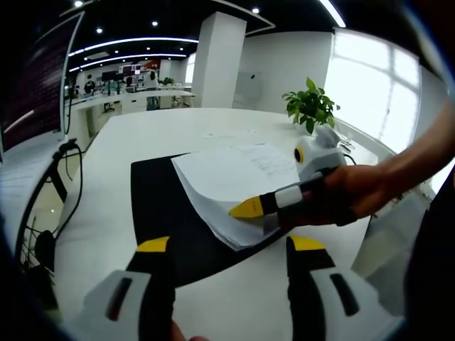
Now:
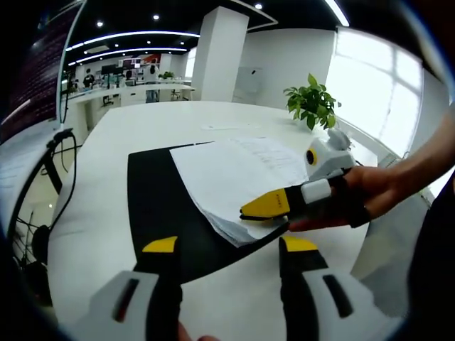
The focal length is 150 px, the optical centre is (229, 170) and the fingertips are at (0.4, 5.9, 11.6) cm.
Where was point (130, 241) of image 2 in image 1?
[135, 246]
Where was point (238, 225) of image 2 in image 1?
[236, 229]
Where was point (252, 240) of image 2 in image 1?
[250, 244]
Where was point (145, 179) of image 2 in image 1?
[148, 187]
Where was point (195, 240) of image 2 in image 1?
[196, 245]
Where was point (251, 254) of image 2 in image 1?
[250, 257]
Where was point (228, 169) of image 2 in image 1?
[228, 176]
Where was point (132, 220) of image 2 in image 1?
[137, 227]
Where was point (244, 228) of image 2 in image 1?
[241, 232]
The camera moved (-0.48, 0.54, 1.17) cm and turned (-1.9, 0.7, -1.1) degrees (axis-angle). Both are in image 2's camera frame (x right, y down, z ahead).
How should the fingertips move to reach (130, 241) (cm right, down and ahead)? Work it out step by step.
Same point in image 1: (135, 246)
Lens distortion: too large to triangulate
Estimated depth ~ 15.5 cm
Right of the camera ~ -13.5 cm
Down from the camera ~ 9.6 cm
From the fingertips = (right, down, depth) - fingertips = (-13.5, 9.6, 15.5) - (0.4, 5.9, 11.6) = (-13.9, 3.7, 3.9) cm
Is that point where the fingertips would close? no
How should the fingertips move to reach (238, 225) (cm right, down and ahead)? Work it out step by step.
Same point in image 1: (236, 229)
Lens distortion: small
Without the rotation = (236, 229) rotated by (1.9, -0.7, 1.1) degrees = (233, 223)
Disparity in x = 233 - 238 = -5 px, too small to triangulate
Estimated depth ~ 20.8 cm
Right of the camera ~ 1.3 cm
Down from the camera ~ 8.0 cm
From the fingertips = (right, down, depth) - fingertips = (1.3, 8.0, 20.8) - (0.4, 5.9, 11.6) = (0.9, 2.1, 9.2) cm
Is that point where the fingertips would close? no
